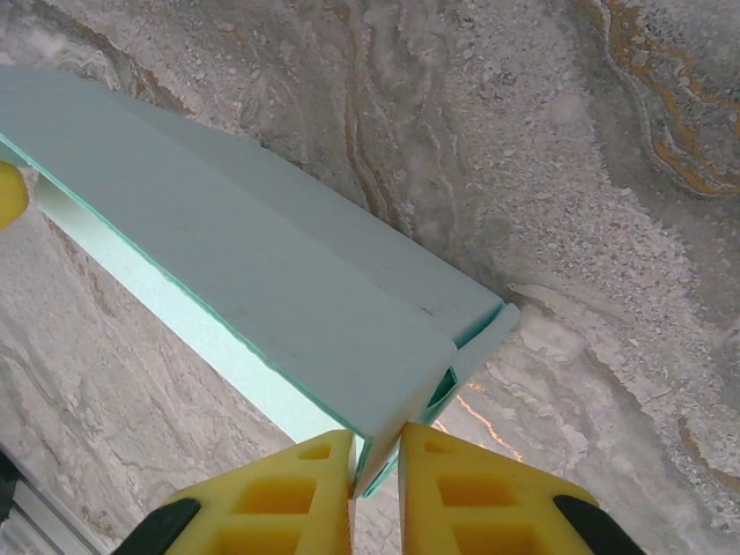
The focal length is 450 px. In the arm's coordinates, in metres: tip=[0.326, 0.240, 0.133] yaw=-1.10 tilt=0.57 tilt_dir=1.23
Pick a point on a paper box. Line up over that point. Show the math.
Paper box: at (231, 266)
Where the gripper would land: (376, 449)
Error right in the image ≈ -0.039 m
Error up in the image ≈ 0.039 m
Image right, in the arm's axes = (cos(yaw), sin(yaw)) = (cos(-1.10), sin(-1.10)) = (0.454, -0.891)
Image up, in the arm's axes = (-sin(yaw), cos(yaw)) = (0.891, 0.454)
Move = error right × image right + error up × image up = -0.039 × (0.454, -0.891) + 0.039 × (0.891, 0.454) = (0.017, 0.052) m
New position = tip + move = (0.326, 0.240) + (0.017, 0.052) = (0.343, 0.292) m
Distance to move = √(0.017² + 0.052²) = 0.055 m
Lined up before moving (within 0.02 m)? 0.055 ≥ 0.02, so no
